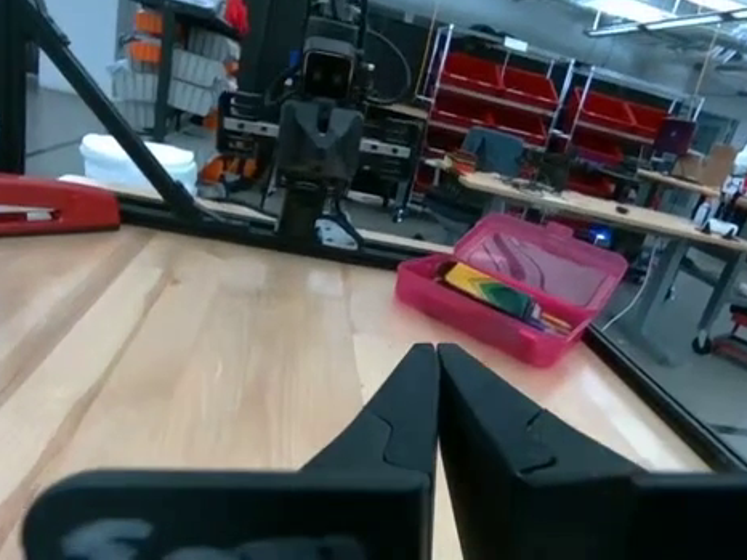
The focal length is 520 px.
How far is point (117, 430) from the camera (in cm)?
31.9
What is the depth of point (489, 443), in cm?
6.7
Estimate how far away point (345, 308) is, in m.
0.57
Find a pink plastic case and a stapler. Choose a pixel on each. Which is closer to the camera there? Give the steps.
Pink plastic case: at (531, 255), depth ≈ 75.7 cm
Stapler: at (64, 207), depth ≈ 57.1 cm
Depths: 57.1 < 75.7
Closer to the camera: stapler
